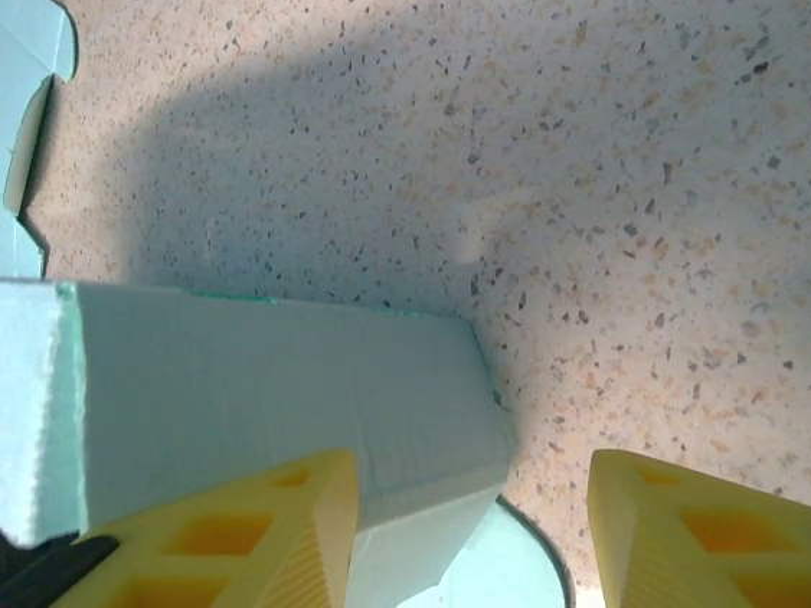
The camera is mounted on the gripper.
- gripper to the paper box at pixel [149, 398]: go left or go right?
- Left.
